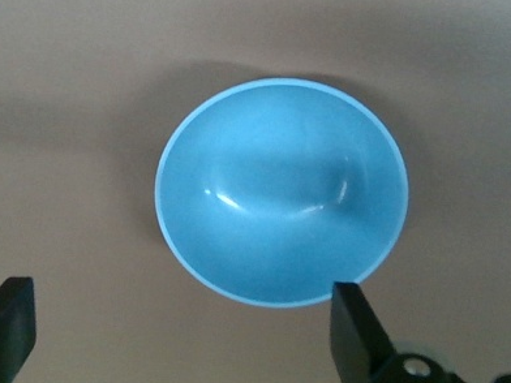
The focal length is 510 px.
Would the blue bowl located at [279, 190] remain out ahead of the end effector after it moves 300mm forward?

No

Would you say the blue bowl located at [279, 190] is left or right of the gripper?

Right

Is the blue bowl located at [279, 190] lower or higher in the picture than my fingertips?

Higher

